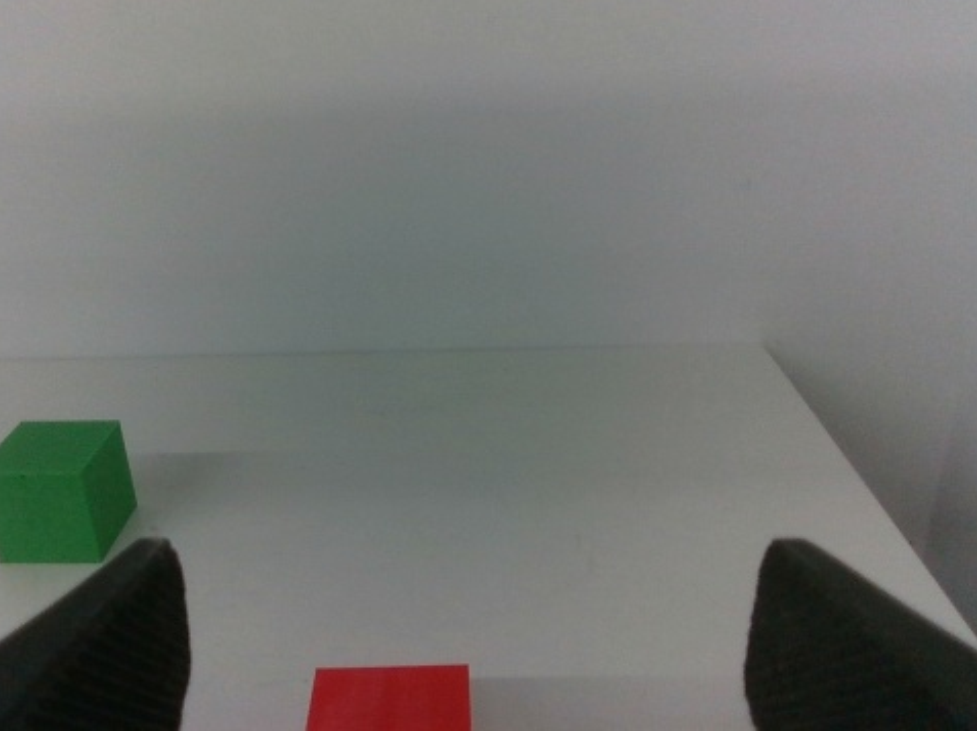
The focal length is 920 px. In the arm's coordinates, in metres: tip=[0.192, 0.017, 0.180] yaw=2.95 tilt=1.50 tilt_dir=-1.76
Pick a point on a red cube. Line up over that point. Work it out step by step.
Red cube: at (388, 697)
Spot straight below the gripper: below the image
Offset right in the image ≈ -0.019 m
Offset up in the image ≈ 0.128 m
Image right, in the arm's axes = (cos(yaw), sin(yaw)) = (cos(2.95), sin(2.95)) = (-0.982, 0.190)
Image up, in the arm's axes = (-sin(yaw), cos(yaw)) = (-0.190, -0.982)
Move = offset right × image right + offset up × image up = -0.019 × (-0.982, 0.190) + 0.128 × (-0.190, -0.982) = (-0.006, -0.129) m
New position = tip + move = (0.192, 0.017) + (-0.006, -0.129) = (0.186, -0.112) m
Distance to move = √((-0.006)² + (-0.129)²) = 0.129 m
Lined up already (within 0.02 m)? 0.129 ≥ 0.02, so no
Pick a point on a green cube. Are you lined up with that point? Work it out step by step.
Green cube: at (56, 488)
Spot straight below the gripper: below the image
Offset right in the image ≈ -0.177 m
Offset up in the image ≈ 0.273 m
Image right, in the arm's axes = (cos(yaw), sin(yaw)) = (cos(2.95), sin(2.95)) = (-0.982, 0.190)
Image up, in the arm's axes = (-sin(yaw), cos(yaw)) = (-0.190, -0.982)
Move = offset right × image right + offset up × image up = -0.177 × (-0.982, 0.190) + 0.273 × (-0.190, -0.982) = (0.122, -0.302) m
New position = tip + move = (0.192, 0.017) + (0.122, -0.302) = (0.314, -0.285) m
Distance to move = √(0.122² + (-0.302)²) = 0.326 m
Lined up (within 0.02 m)? 0.326 ≥ 0.02, so no
